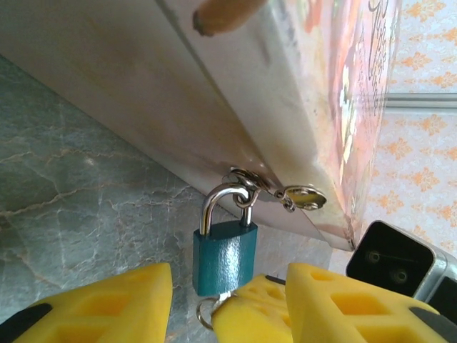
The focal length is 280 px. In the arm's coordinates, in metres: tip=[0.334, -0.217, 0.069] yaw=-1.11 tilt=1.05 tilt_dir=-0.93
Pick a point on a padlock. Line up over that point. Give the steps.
Padlock: at (224, 246)
Spot straight below the gripper: (114, 233)
Gap right in the image ~ 0.010 m
Gap up in the image ~ 0.004 m
Image right, in the arm's axes = (cos(yaw), sin(yaw)) = (cos(-1.11), sin(-1.11)) = (0.445, -0.896)
Image up, in the arm's axes = (-sin(yaw), cos(yaw)) = (0.896, 0.445)
Move = gap right * image right + gap up * image up = 0.010 * (0.445, -0.896) + 0.004 * (0.896, 0.445) = (0.008, -0.007) m
Goal = tip + move = (0.334, -0.217) + (0.008, -0.007) = (0.342, -0.224) m
Length of the move = sqrt(0.008**2 + (-0.007)**2) = 0.011 m
Lined up before the move (within 0.02 m)? 0.011 < 0.02, so yes
